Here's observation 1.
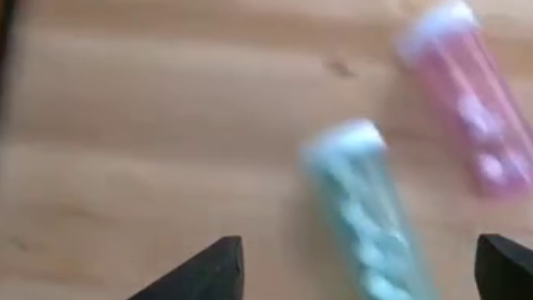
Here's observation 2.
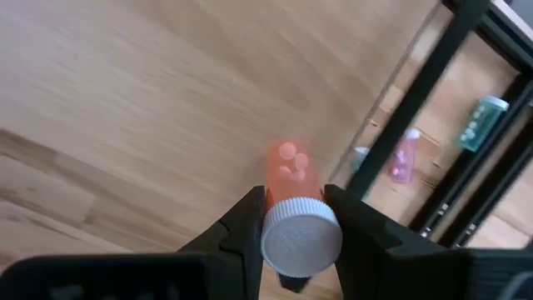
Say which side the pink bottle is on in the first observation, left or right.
right

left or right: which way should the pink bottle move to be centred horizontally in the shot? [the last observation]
left

